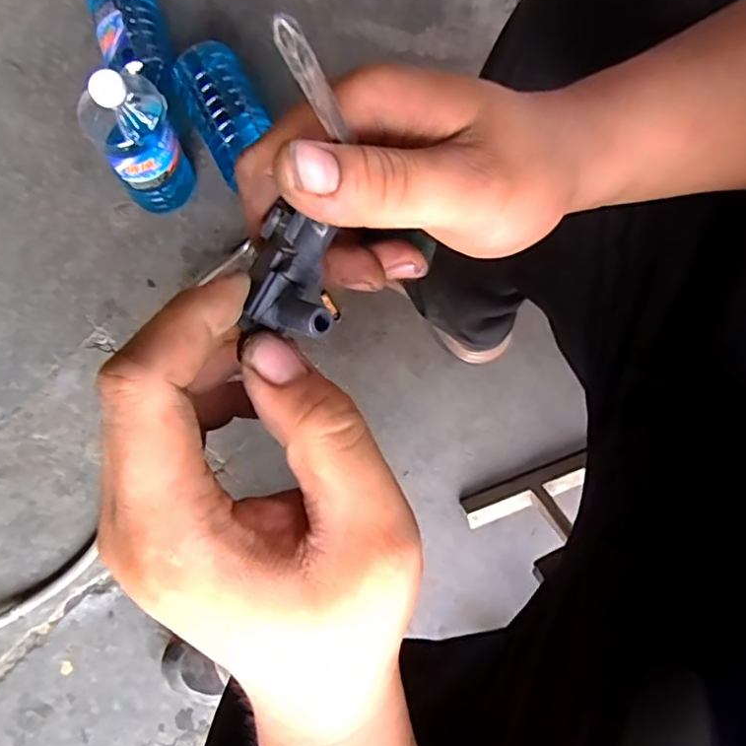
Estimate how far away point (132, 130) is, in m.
0.708
